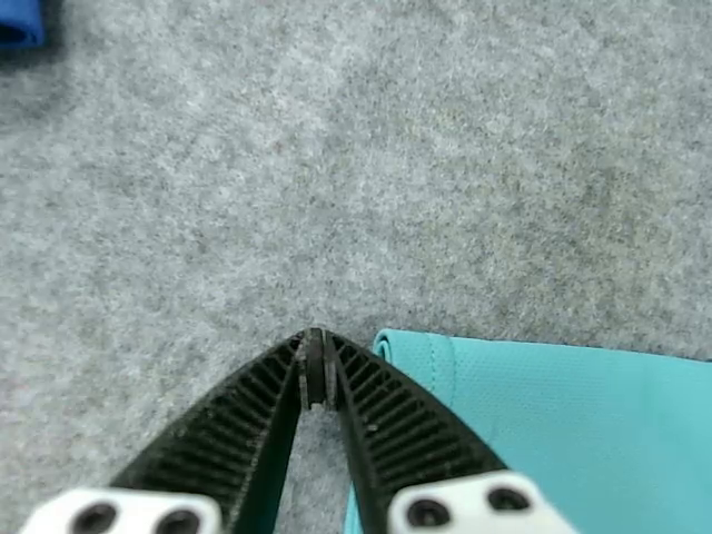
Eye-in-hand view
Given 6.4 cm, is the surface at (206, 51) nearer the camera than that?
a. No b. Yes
a
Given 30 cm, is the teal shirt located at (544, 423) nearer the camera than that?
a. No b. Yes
b
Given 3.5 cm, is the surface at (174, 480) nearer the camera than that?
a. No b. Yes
a
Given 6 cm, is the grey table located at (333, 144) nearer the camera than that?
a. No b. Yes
a
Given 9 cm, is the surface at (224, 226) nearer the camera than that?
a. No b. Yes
a
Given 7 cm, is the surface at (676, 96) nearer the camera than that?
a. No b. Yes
a
